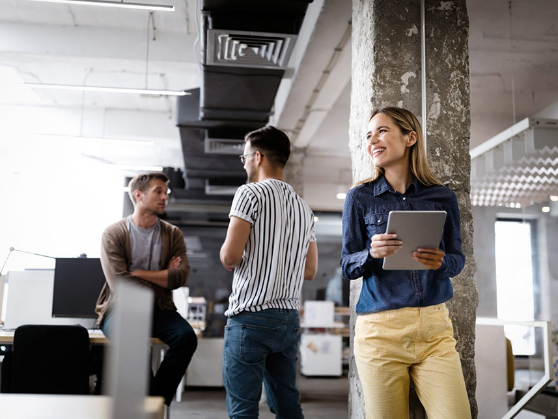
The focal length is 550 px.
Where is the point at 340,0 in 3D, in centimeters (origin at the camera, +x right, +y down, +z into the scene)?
(45, -152, 400)

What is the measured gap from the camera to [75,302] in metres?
3.91

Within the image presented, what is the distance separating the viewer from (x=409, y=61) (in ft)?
8.15

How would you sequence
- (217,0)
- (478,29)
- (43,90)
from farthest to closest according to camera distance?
(43,90), (478,29), (217,0)

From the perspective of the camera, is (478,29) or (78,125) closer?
(478,29)

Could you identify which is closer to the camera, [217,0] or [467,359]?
[467,359]

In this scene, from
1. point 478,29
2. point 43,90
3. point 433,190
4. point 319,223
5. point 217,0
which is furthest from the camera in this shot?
point 319,223

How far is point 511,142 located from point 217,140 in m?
3.01

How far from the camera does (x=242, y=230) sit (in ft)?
6.95

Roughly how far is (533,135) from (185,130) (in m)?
3.66

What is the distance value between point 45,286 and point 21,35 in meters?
3.03

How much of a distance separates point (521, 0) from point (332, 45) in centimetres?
161

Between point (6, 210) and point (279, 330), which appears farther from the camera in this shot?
point (6, 210)

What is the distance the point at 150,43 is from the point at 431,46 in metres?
4.10

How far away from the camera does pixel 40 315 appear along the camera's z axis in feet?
13.3

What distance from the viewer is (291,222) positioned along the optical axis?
2.27 metres

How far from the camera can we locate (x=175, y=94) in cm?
522

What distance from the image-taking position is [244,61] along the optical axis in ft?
14.3

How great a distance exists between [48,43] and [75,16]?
0.41 metres

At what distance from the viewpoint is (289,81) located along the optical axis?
18.8 feet

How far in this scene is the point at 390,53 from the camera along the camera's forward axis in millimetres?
2465

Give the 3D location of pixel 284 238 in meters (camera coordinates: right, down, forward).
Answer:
(0.02, 0.12, 2.23)

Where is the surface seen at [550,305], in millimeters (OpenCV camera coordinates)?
(2816, 993, 5715)
